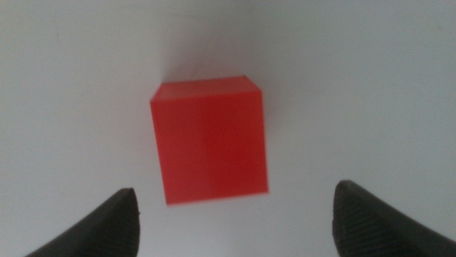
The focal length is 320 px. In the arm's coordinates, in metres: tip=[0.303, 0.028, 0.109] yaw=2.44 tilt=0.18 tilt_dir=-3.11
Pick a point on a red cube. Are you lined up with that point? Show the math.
Red cube: pixel (209, 140)
Spot straight below the gripper: (228, 184)
Gap right in the picture ≈ -0.007 m
Gap up in the picture ≈ 0.021 m
Picture right, in the arm's axes = (cos(yaw), sin(yaw)) = (cos(2.44), sin(2.44)) = (-0.764, 0.645)
Picture up, in the arm's axes = (-sin(yaw), cos(yaw)) = (-0.645, -0.764)
Move = gap right × picture right + gap up × picture up = -0.007 × (-0.764, 0.645) + 0.021 × (-0.645, -0.764) = (-0.008, -0.021) m
New position = tip + move = (0.303, 0.028) + (-0.008, -0.021) = (0.295, 0.007) m
Distance to move = √((-0.008)² + (-0.021)²) = 0.022 m
Lined up (within 0.02 m)? 0.022 ≥ 0.02, so no
